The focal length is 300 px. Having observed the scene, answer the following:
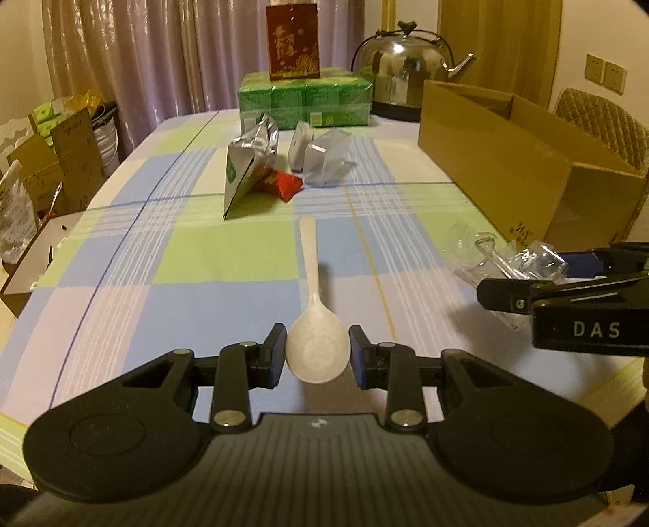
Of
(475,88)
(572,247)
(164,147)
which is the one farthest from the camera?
(164,147)

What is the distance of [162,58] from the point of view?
111.3 cm

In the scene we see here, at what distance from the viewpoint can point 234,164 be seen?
0.353m

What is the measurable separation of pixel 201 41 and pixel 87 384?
1.539 m

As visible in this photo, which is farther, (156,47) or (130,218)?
(156,47)

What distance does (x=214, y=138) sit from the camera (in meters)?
0.555

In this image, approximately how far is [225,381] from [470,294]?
0.242 m

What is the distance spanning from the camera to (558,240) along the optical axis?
0.248 meters

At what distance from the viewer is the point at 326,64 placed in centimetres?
132.5

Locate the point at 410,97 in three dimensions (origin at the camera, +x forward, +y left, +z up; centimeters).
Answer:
(60.1, -20.8, 36.9)

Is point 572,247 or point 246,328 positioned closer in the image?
point 246,328

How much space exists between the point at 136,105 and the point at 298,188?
147.5 cm

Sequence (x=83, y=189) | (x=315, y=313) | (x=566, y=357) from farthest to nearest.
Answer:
(x=83, y=189) > (x=566, y=357) > (x=315, y=313)

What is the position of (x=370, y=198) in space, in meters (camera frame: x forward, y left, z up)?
(0.377, -0.065, 0.078)

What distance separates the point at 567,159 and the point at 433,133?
278 mm

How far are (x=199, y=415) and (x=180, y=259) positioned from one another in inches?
6.81

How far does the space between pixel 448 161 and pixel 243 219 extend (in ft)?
1.023

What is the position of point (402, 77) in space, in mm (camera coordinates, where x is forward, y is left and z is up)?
(576, -187, 410)

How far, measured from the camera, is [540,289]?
0.115 m

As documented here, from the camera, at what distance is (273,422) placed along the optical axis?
0.060 meters

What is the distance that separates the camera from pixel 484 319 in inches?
9.15

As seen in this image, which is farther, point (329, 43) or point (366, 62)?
point (329, 43)

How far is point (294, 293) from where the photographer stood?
0.261 metres
